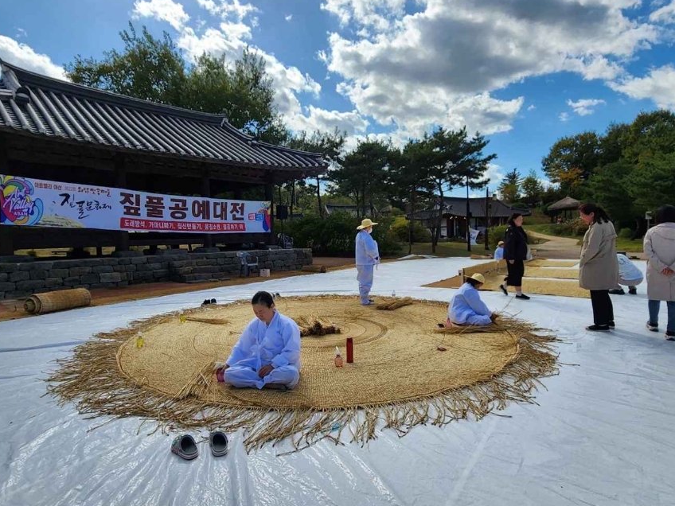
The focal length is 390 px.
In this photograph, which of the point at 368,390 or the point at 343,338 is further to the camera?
the point at 343,338

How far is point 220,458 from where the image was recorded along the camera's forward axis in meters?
2.06

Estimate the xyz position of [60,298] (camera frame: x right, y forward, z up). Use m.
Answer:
(-4.40, 6.15, -0.73)

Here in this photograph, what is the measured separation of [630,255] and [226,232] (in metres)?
16.6

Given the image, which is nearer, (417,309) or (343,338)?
(343,338)

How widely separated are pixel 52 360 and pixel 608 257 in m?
6.01

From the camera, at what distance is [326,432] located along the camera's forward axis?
7.60 feet

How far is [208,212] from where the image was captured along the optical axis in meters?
10.9

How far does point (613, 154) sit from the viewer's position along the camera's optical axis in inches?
1423

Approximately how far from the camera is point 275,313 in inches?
120

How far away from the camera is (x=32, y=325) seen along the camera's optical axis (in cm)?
518

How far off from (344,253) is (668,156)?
18.0m

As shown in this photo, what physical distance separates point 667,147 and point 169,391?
3434 cm

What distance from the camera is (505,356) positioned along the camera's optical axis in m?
3.68

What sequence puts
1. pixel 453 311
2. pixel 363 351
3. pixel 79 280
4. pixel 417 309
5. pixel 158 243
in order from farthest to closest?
pixel 158 243
pixel 79 280
pixel 417 309
pixel 453 311
pixel 363 351

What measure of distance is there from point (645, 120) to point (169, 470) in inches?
1726

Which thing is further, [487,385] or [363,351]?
[363,351]

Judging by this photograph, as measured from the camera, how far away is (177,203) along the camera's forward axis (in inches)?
401

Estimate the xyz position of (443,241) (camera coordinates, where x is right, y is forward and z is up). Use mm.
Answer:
(8720, 32037, 939)

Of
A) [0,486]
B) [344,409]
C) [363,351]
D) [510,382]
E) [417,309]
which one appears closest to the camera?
[0,486]

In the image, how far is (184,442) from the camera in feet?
6.95

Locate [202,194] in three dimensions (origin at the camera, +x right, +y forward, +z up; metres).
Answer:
(-3.83, 11.06, 1.66)

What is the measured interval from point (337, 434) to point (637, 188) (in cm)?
2511
